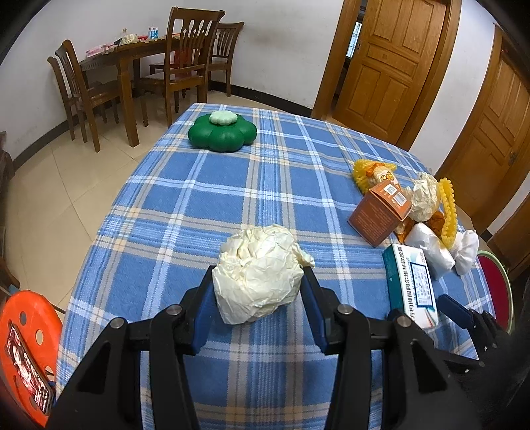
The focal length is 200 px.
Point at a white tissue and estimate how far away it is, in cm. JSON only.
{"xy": [258, 272], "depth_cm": 10.1}
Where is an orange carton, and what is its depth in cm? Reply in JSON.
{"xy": [383, 206], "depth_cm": 16.3}
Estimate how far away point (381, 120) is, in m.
1.611
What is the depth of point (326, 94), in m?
1.560
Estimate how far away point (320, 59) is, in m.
1.332
